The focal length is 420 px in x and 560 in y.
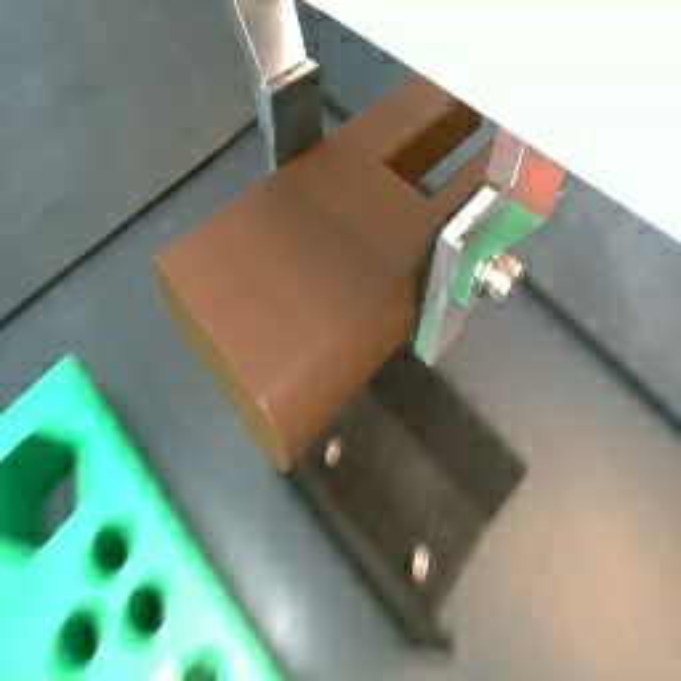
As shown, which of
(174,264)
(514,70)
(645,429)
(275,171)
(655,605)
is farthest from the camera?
(645,429)

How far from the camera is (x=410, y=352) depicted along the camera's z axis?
11.16 inches

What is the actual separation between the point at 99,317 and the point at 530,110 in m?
0.335

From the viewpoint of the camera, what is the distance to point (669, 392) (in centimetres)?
30.6

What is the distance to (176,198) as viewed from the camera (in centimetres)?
37.0

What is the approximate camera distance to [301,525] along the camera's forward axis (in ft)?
0.898

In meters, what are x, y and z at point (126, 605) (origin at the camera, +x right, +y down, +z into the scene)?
(-0.104, 0.100, 0.209)

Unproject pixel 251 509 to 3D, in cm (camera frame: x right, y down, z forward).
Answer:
(-5.4, 8.3, 27.6)

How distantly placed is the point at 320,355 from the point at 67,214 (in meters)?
0.303

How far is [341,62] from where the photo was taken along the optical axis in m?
0.404

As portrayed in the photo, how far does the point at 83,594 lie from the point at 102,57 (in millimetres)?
292

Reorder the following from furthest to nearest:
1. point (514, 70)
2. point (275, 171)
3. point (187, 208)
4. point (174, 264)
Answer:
point (187, 208) → point (275, 171) → point (174, 264) → point (514, 70)

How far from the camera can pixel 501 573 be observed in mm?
268

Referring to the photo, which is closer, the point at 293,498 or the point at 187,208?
the point at 293,498

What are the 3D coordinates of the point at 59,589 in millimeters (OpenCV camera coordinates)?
(-139, 94, 210)

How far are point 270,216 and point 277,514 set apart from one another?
7.07 inches

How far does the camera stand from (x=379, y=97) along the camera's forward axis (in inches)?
15.31

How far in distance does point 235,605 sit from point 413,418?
0.146m

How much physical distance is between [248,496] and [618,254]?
303mm

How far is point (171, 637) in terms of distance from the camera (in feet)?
0.671

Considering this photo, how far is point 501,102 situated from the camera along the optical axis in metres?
0.071

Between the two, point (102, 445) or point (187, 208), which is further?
point (187, 208)

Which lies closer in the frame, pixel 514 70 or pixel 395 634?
pixel 514 70
